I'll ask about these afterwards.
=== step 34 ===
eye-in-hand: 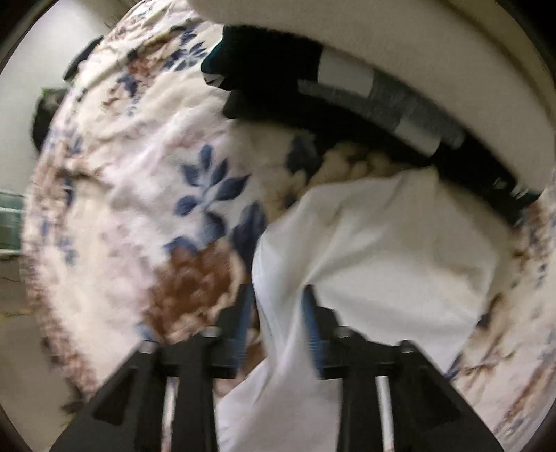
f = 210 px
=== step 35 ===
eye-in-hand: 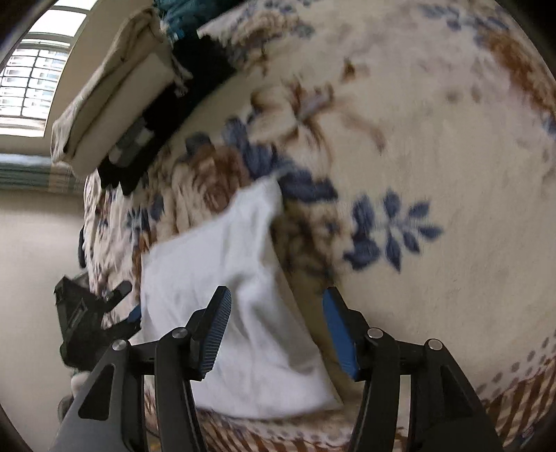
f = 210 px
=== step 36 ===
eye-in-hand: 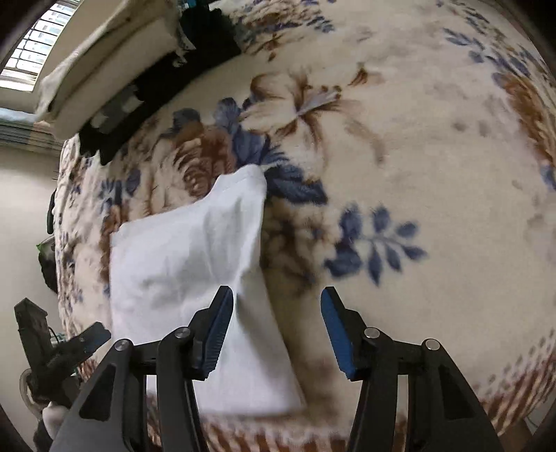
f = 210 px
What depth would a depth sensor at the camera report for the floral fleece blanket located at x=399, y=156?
12.7 cm
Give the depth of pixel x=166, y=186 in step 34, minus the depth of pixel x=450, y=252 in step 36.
7.6 cm
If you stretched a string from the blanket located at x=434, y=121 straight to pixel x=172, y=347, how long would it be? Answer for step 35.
20.3 cm
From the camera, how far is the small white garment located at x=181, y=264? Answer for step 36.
15.7 cm
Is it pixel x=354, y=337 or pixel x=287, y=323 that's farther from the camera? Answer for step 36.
pixel x=287, y=323
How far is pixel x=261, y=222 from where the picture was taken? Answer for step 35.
16.2 cm
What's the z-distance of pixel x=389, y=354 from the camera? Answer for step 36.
5.9 cm
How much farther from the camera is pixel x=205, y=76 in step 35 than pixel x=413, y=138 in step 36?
10.2 cm
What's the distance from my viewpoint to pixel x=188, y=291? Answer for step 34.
17.6 cm
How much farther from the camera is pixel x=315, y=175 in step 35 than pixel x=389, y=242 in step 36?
3.5 cm
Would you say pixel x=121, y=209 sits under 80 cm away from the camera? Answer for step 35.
yes
